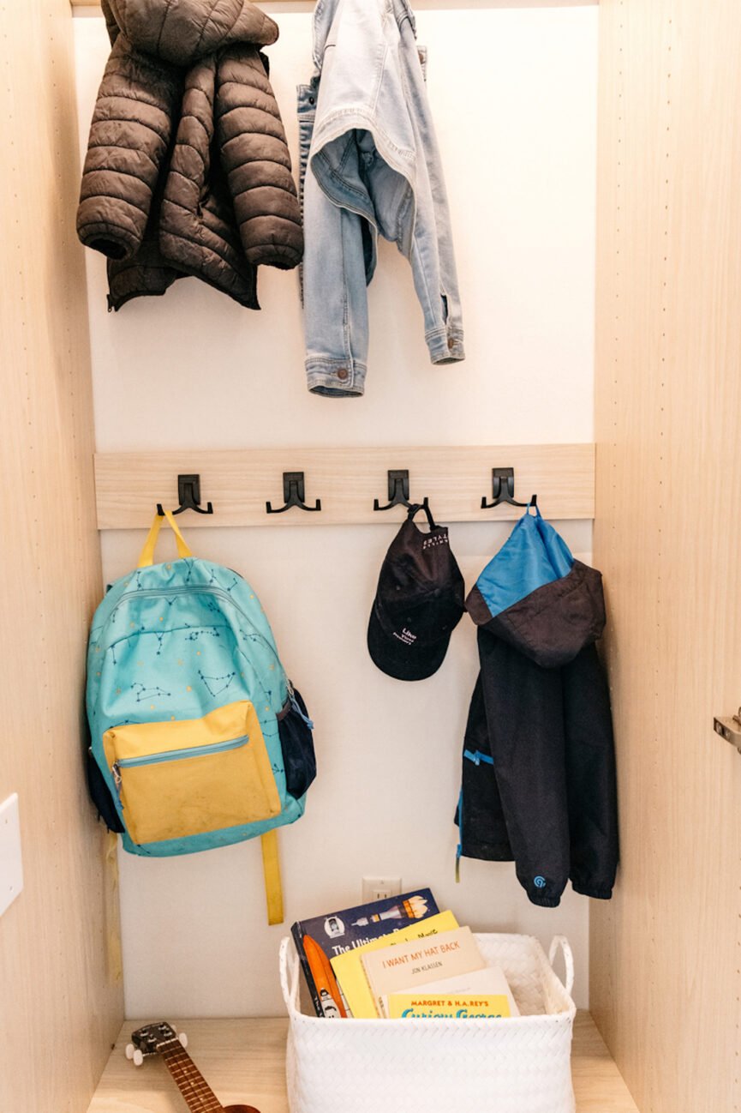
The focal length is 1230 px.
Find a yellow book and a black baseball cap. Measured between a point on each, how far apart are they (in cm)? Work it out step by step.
Yellow book: at (355, 966), depth ≈ 174.3 cm
Black baseball cap: at (415, 601), depth ≈ 175.6 cm
Gap across the image ≈ 52.4 cm
Depth gap = 175.6 - 174.3 = 1.3 cm
Straight-line distance = √(gap across the image² + depth gap²) = √(52.4² + 1.3²) = 52.4 cm
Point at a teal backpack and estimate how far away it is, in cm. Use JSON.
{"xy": [194, 716], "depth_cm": 170.1}
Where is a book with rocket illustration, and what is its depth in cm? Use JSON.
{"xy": [349, 938], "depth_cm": 179.9}
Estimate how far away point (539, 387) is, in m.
1.85
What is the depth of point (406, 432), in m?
1.85
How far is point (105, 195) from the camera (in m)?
1.58
